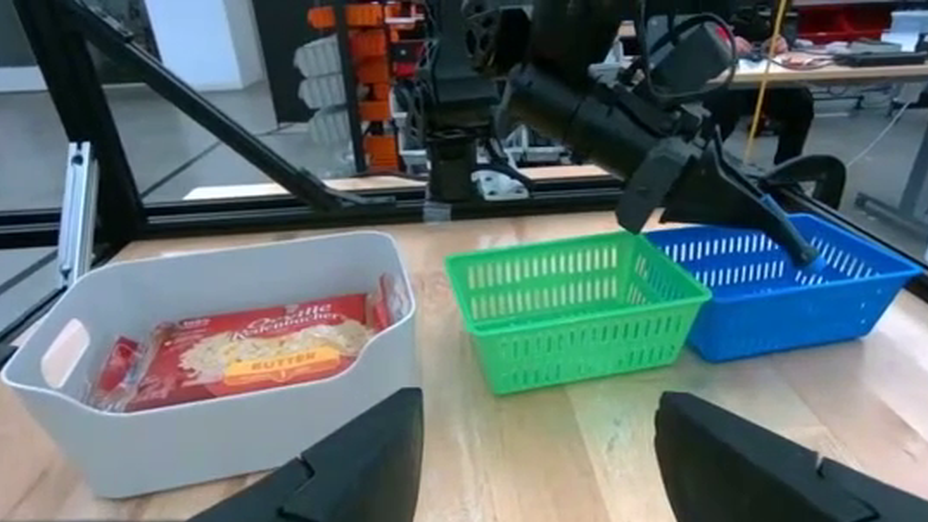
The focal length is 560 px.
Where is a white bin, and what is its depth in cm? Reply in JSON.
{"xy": [140, 451], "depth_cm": 27.4}
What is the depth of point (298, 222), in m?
0.618
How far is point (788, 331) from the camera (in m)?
0.369
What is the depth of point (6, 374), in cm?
25.3
